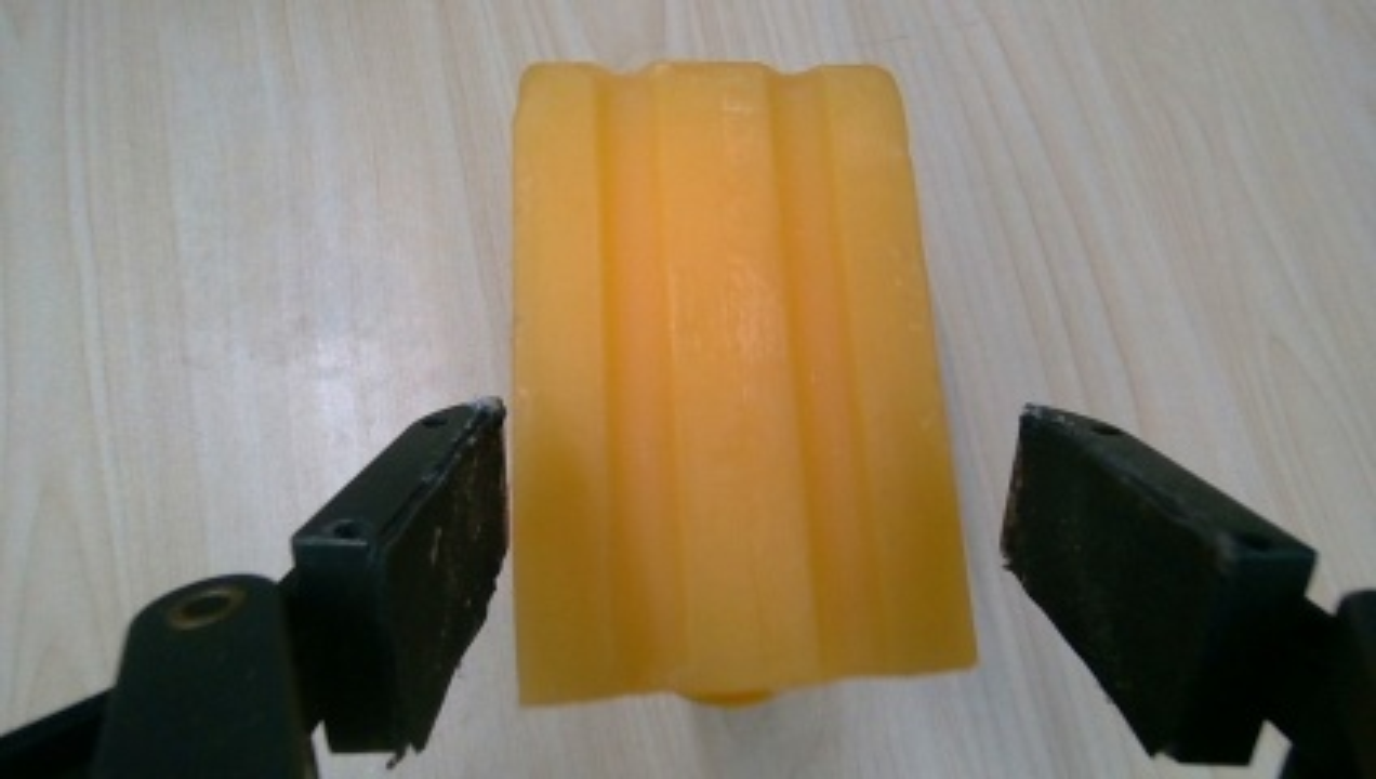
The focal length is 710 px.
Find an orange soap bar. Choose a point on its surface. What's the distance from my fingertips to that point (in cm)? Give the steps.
Where the fingertips would meet: at (742, 430), depth ~ 11.2 cm
Orange soap bar: at (738, 553), depth ~ 10.9 cm
Forward = object depth - fingertip depth = 10.9 - 11.2 = -0.3 cm
Right of the fingertips ~ -0.1 cm
Down from the fingertips ~ 1.9 cm
Total distance = sqrt(forward**2 + right**2 + down**2) = sqrt((-0.3)**2 + (-0.1)**2 + 1.9**2) = 1.9 cm
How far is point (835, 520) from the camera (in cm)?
11.3
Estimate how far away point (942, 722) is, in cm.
18.9
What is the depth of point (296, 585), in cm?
6.5
